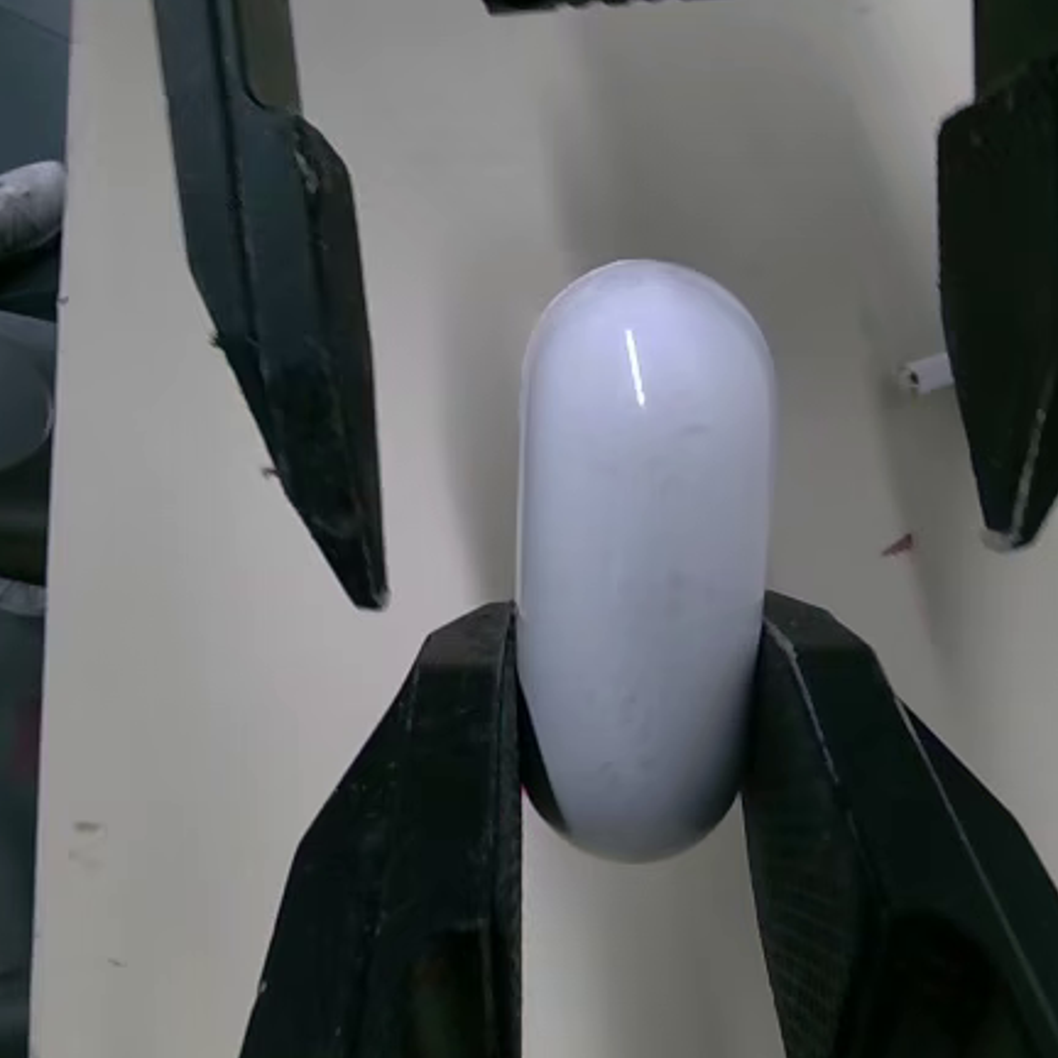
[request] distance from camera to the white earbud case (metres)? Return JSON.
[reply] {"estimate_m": 0.073}
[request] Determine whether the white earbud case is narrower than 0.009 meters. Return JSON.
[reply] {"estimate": false}
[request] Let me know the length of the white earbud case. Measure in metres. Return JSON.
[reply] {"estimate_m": 0.051}
